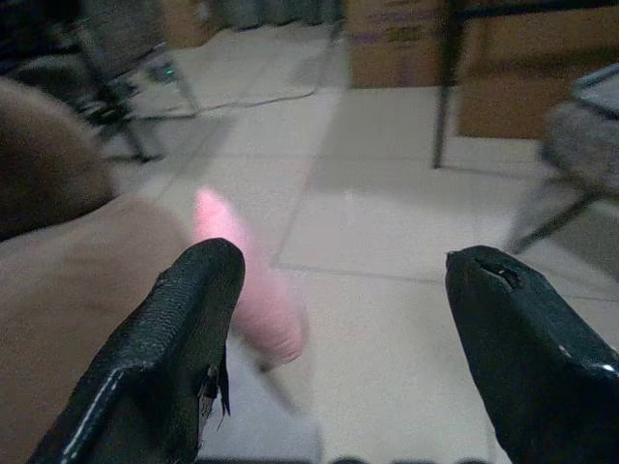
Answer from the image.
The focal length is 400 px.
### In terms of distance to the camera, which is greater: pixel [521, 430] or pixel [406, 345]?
Pixel [406, 345].

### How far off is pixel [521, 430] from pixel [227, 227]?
725 mm.

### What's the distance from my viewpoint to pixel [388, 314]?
939 mm.

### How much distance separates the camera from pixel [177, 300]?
69 mm.

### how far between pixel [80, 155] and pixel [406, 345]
778 mm.

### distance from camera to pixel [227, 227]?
766 mm.

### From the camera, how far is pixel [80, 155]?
767 mm.

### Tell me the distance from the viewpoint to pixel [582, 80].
756 mm.

